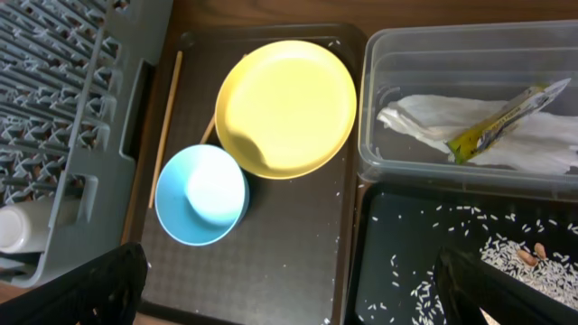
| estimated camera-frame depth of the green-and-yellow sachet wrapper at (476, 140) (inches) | 11.7 |
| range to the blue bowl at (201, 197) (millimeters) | 397 |
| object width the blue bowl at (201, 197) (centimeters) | 11.8 |
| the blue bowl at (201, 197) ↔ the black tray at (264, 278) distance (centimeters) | 13.4 |
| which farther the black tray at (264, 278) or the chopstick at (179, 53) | chopstick |
